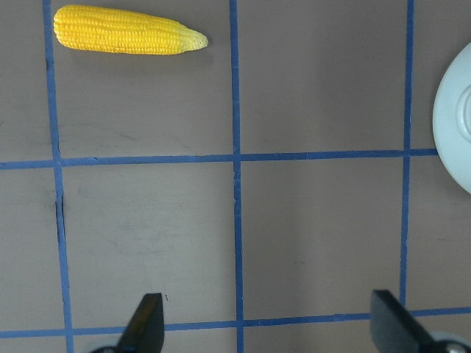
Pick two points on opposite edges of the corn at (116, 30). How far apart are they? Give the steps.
Real span ≈ 18.2 cm
Opposite edges: (53, 25), (207, 39)
Span in the image = √((207 - 53)² + (39 - 25)²) = 155 px
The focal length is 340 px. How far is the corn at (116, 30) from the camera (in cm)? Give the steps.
Depth = focal length × real span / span in the image = 340 × 18.2 / 155 = 39.9 cm
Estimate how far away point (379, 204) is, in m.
0.483
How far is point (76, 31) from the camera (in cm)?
39.9
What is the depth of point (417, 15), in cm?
46.2
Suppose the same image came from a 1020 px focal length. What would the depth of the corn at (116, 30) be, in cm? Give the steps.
Depth = focal length × real span / span in the image = 1020 × 18.2 / 155 = 119.8 cm
